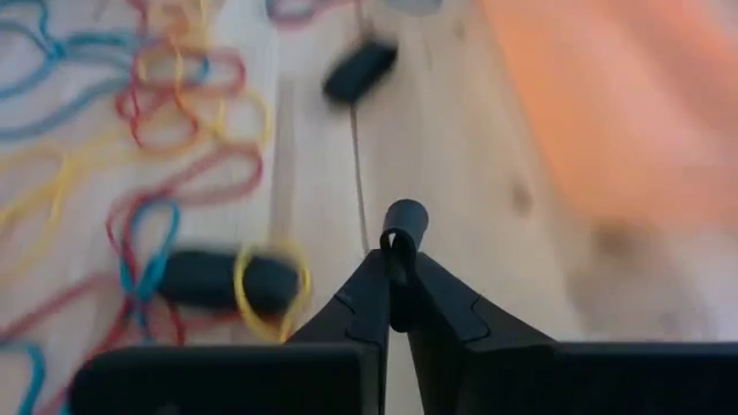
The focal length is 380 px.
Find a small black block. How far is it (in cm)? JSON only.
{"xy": [362, 68], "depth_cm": 22.2}
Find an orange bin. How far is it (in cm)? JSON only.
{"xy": [620, 63], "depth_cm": 25.1}
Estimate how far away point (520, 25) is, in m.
0.271
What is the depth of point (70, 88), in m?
0.228
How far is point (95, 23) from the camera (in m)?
0.264
